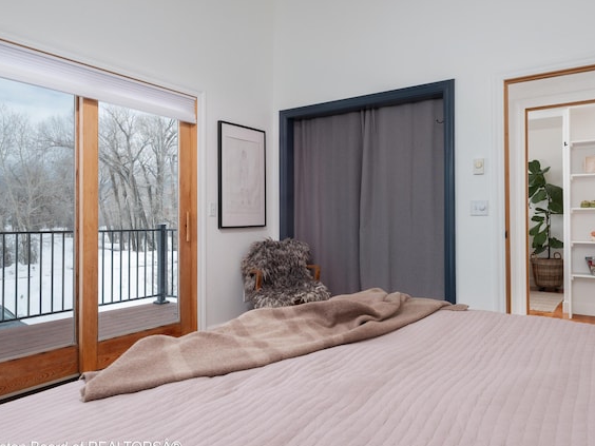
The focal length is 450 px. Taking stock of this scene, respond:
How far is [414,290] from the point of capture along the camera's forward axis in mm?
3586

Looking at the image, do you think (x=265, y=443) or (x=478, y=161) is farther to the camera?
(x=478, y=161)

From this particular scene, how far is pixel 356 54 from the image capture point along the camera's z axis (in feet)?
12.4

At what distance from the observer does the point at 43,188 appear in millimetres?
2536

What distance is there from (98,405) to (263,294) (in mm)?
2581

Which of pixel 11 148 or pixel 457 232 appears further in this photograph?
pixel 457 232

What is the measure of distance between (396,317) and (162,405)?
39.8 inches

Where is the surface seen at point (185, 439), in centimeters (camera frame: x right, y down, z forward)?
(-19, 37, 76)

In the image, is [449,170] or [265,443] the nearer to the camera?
[265,443]

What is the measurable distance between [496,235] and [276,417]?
2.72 meters

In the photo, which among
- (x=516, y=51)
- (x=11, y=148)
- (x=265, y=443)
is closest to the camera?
(x=265, y=443)

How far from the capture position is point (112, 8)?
2797mm

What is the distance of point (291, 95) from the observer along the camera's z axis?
13.5ft

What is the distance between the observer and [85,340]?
2705 mm

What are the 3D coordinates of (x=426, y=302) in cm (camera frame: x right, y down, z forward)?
(56, 34, 196)

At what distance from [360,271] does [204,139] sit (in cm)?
171

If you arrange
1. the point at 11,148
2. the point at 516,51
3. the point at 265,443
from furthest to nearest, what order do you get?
the point at 516,51, the point at 11,148, the point at 265,443

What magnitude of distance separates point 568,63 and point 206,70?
254 cm

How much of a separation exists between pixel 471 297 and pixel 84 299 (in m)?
2.62

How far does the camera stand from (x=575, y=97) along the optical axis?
4.45m

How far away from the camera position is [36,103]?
2488 millimetres

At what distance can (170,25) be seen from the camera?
10.5 ft

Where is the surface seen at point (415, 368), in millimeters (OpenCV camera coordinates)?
(302, 375, 1164)
